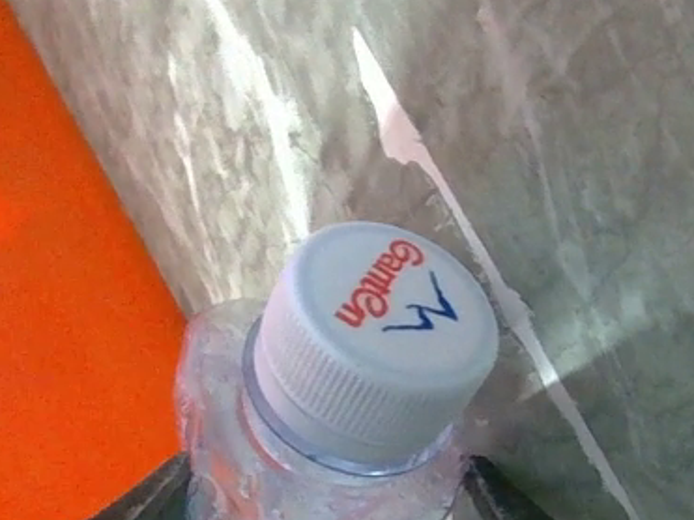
Prompt: The white cap — how wide is it in reality? Measure in meters.
Response: 0.030 meters

